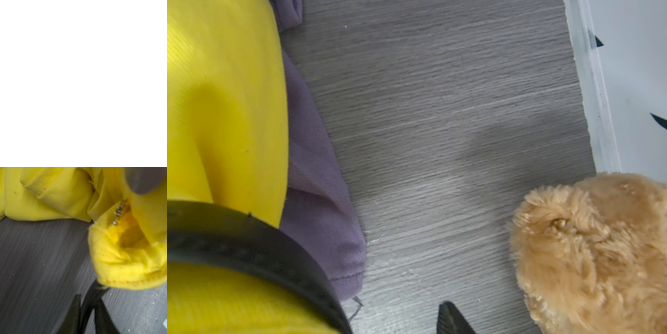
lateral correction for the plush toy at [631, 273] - Right: 4 inches
